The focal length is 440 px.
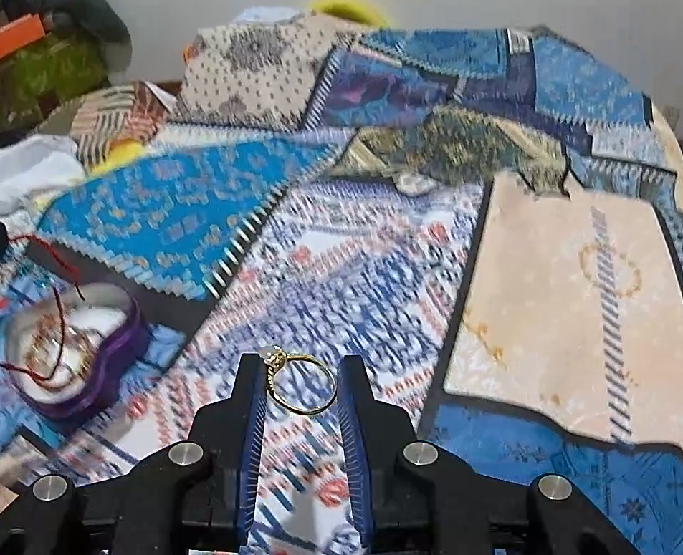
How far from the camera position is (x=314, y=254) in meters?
0.322

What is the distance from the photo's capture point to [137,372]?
0.257 metres

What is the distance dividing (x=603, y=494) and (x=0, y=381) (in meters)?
0.368

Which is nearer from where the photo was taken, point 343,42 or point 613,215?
point 613,215

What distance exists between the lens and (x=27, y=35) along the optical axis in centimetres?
106.3

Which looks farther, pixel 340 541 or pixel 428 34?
pixel 428 34

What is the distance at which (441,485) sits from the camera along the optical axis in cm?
7.0

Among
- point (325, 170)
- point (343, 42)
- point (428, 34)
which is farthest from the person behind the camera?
point (428, 34)

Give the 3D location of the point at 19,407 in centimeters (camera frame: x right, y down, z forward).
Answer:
(-21.0, 9.0, 22.8)

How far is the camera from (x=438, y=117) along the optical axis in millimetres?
481

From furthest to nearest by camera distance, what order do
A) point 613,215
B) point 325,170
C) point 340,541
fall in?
point 325,170 → point 613,215 → point 340,541

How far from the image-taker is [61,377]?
0.223 metres

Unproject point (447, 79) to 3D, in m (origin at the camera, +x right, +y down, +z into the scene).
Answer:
(0.178, -0.317, 0.654)

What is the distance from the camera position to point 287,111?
1.930 feet

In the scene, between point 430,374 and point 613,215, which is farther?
point 613,215

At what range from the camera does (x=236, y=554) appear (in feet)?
0.455

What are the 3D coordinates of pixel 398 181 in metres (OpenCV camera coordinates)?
(0.049, -0.081, 0.369)

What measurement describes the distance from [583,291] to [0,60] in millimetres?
1735

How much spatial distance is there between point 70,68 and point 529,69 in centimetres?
157.3

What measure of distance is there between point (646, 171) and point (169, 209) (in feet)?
1.822

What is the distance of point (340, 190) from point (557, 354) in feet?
0.715

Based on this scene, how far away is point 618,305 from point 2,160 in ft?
3.584

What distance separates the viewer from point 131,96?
3.171ft
